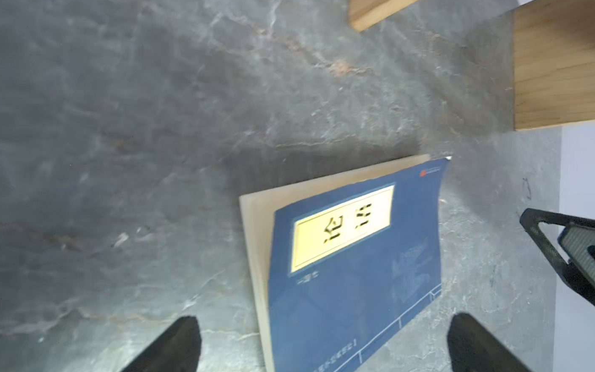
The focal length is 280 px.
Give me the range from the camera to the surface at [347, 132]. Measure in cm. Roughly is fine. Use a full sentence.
The surface at [347, 132] appears at a camera distance of 22 centimeters.
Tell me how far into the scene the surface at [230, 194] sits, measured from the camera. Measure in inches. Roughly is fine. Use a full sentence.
Seen from the camera, the surface at [230, 194] lies at a depth of 6 inches.
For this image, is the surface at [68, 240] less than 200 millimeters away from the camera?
Yes
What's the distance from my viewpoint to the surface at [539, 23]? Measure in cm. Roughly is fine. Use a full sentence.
In camera coordinates, the surface at [539, 23] has a depth of 42 centimeters.
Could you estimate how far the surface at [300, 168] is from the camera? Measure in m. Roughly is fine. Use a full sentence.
Relative to the camera, the surface at [300, 168] sits at a depth of 0.19 meters.
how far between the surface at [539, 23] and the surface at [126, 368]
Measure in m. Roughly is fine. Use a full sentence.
A straight line from the surface at [539, 23] to the surface at [126, 368] would be 0.63 meters long.
